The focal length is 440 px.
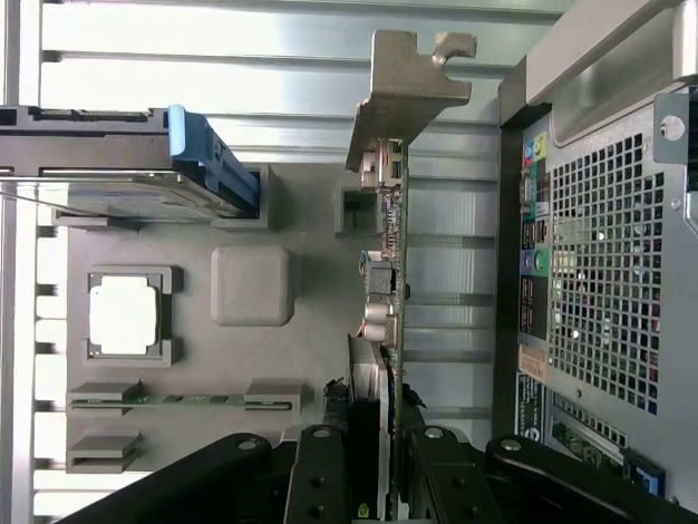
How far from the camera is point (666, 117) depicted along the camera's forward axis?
0.152 metres

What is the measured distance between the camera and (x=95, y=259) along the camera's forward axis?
0.961 feet

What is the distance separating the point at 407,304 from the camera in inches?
12.06

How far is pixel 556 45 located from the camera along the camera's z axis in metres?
0.217

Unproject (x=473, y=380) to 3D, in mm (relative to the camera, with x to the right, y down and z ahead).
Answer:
(87, 83, 306)

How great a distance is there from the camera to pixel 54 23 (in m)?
0.302

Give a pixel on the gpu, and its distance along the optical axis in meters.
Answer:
[385, 273], 0.144 meters

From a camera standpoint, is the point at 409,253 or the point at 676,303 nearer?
the point at 676,303

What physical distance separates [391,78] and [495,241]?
211 millimetres

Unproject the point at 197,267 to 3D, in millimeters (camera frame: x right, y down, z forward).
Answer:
(-102, 3, 295)

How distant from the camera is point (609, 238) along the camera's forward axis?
19.7cm

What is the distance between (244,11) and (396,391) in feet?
0.950

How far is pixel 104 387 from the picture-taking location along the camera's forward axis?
282 millimetres

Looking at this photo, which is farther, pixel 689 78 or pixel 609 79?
pixel 609 79

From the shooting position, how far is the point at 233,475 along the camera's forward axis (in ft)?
0.297

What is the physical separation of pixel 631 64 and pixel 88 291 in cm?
32.7

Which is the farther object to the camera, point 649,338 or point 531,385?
point 531,385

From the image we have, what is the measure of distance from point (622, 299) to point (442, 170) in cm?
15.4
